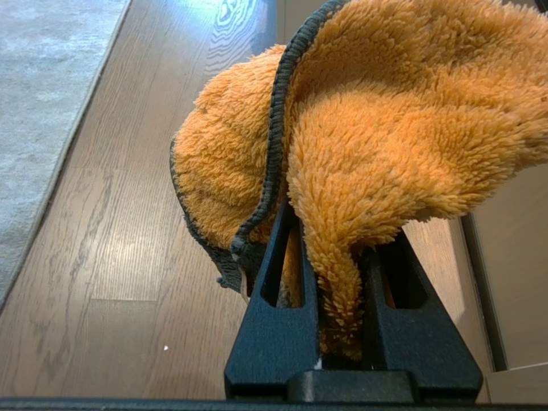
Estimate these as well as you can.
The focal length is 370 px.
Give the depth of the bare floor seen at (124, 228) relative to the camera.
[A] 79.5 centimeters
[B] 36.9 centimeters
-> A
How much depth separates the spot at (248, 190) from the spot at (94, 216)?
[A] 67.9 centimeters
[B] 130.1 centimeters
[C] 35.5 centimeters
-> A
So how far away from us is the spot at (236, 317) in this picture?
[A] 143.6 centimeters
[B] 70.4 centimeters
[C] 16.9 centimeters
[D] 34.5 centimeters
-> B
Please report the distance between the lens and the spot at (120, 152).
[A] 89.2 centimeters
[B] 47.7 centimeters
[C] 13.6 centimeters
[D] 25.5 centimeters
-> A
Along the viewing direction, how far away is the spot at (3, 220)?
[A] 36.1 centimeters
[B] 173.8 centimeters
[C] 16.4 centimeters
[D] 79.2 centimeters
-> D
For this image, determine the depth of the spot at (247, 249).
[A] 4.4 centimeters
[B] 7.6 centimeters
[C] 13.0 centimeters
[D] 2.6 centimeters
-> C
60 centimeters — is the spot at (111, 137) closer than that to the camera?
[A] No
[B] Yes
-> A
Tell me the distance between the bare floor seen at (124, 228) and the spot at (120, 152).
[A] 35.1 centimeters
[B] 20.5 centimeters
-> B
